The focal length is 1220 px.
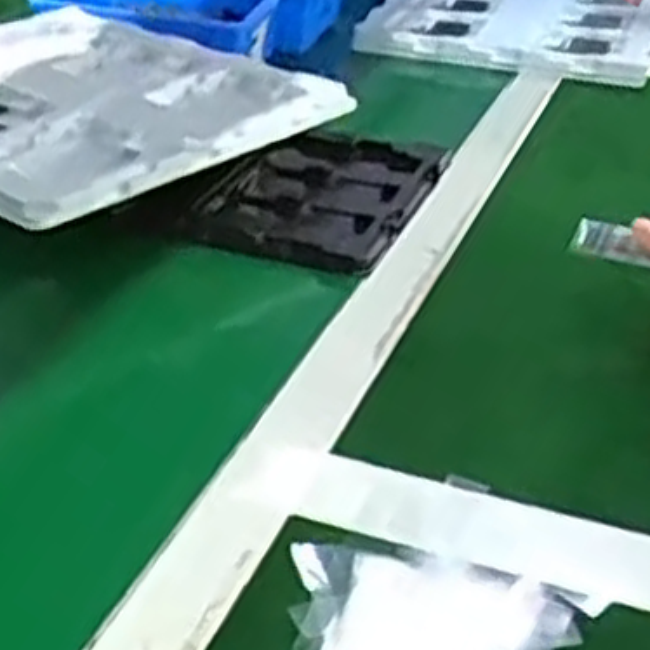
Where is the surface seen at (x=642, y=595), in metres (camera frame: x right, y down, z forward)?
(0.136, 0.116, 0.523)

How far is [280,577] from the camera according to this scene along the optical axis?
0.512 meters

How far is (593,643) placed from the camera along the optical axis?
0.495 m

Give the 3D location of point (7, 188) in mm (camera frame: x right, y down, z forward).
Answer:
(-181, -78, 695)

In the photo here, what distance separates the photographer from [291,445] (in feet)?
2.003

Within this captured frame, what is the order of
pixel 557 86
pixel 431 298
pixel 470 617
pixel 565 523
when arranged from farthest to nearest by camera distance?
1. pixel 557 86
2. pixel 431 298
3. pixel 565 523
4. pixel 470 617

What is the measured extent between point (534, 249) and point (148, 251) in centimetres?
25.6

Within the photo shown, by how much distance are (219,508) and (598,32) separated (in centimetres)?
84.4

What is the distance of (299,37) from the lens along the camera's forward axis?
1213 mm

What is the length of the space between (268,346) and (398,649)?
0.355m

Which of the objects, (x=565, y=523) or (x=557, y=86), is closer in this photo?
(x=565, y=523)

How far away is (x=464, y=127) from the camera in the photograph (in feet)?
4.099

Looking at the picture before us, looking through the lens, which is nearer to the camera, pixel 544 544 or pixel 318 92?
pixel 544 544

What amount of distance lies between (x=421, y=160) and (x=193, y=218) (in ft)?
0.661

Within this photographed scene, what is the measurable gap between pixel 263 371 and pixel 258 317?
37 millimetres

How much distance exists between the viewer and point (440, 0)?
4.293 feet

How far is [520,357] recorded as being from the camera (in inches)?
27.72

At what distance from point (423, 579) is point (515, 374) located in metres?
0.201

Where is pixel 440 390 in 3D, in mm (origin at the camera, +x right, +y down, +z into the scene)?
(65, 37, 688)

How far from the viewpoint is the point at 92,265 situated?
2.669 ft

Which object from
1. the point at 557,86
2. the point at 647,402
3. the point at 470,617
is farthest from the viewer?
the point at 557,86

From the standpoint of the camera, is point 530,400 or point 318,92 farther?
point 318,92

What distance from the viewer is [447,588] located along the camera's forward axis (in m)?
0.517
